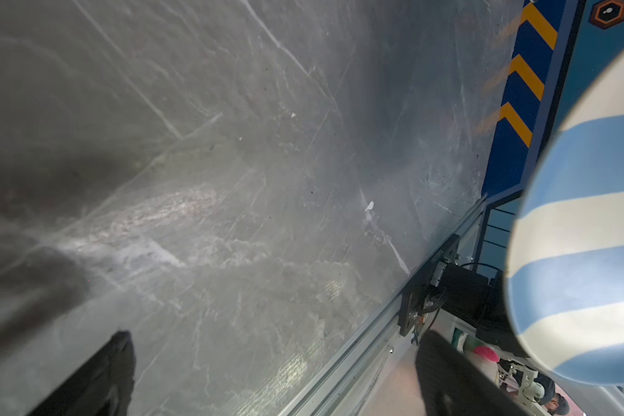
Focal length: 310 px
After a 30 mm push forward along its pointing axis, is the end effector still shy of the striped plate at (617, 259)?
(A) No
(B) Yes
(B) Yes

For alignment with the striped plate, is a rightward move of the end effector required?
(A) Yes
(B) No
(A) Yes

